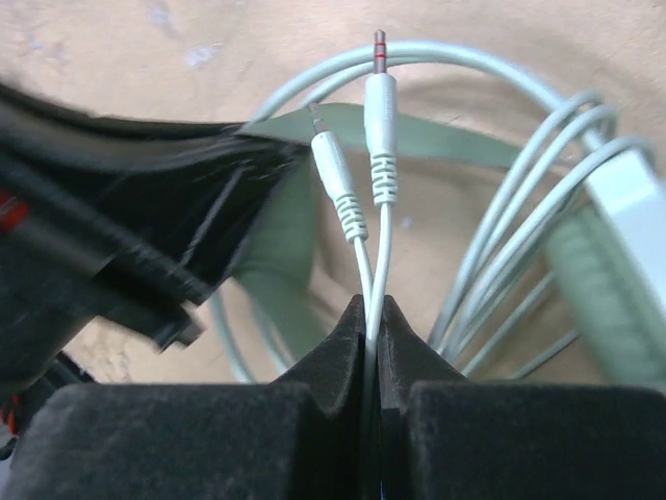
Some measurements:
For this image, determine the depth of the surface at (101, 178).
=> approximately 14.5 cm
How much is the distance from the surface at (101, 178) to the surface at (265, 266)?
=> approximately 8.9 cm
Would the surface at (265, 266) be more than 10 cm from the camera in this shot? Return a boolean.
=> true
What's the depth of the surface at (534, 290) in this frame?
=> approximately 20.1 cm
